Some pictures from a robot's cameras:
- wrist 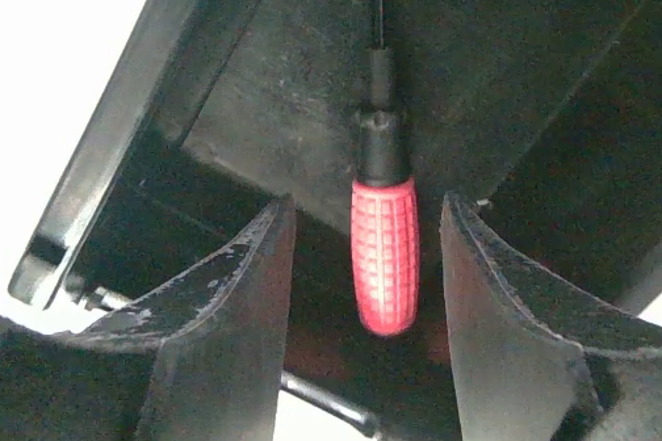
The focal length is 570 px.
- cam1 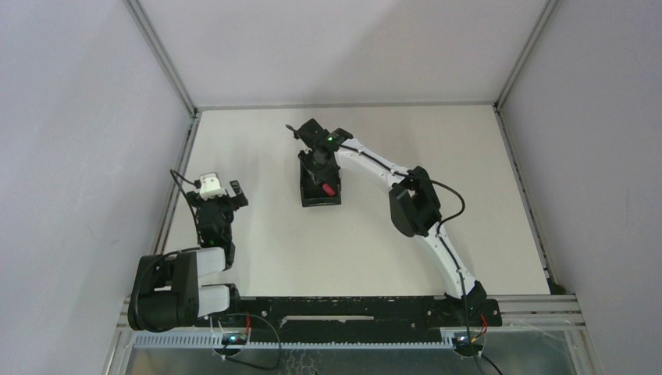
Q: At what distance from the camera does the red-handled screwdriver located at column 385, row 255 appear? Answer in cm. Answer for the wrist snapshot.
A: 18.4 cm
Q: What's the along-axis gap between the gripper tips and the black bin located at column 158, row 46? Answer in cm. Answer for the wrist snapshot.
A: 0.9 cm
